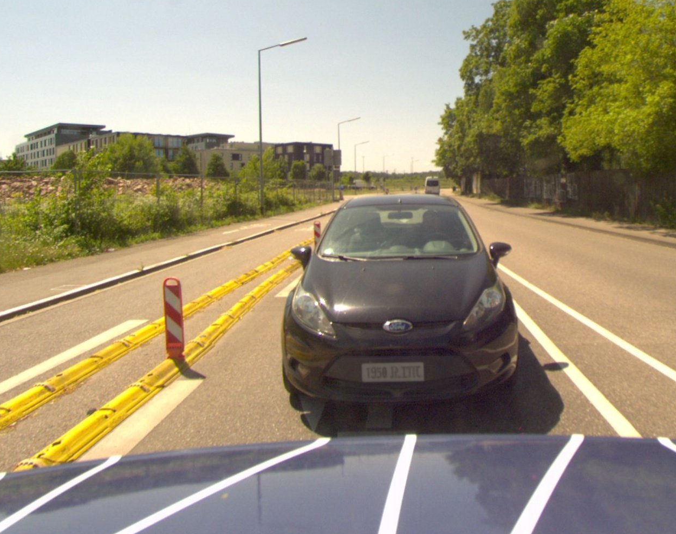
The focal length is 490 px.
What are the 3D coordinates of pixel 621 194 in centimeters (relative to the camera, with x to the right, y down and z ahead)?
(1156, -285, 1833)

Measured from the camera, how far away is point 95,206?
13.4 m

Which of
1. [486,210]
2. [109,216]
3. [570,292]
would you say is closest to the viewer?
[570,292]

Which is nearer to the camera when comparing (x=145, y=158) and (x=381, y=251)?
(x=381, y=251)

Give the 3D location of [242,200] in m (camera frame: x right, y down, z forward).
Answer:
(-4.26, -3.24, 23.97)

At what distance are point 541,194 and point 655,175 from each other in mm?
12557

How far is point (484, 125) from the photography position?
29.4 metres

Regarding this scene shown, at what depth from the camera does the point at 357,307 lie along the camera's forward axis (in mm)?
3500

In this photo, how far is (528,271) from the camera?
363 inches

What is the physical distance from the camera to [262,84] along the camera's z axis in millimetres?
23927

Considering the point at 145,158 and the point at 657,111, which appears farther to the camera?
the point at 145,158

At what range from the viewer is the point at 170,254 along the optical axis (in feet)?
43.1

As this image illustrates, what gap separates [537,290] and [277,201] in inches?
912

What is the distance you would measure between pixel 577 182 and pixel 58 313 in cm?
2184

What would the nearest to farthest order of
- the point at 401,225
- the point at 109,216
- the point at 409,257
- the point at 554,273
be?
the point at 401,225
the point at 409,257
the point at 554,273
the point at 109,216

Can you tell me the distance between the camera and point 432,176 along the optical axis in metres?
62.2

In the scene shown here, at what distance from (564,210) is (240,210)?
51.9ft

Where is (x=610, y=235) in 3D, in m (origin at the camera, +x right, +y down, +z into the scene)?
(8.74, -0.93, 14.63)

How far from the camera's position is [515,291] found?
24.4 feet

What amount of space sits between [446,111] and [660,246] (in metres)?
52.5

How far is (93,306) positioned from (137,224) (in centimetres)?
773

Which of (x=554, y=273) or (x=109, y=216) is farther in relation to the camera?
(x=109, y=216)

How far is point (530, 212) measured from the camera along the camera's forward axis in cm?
2502
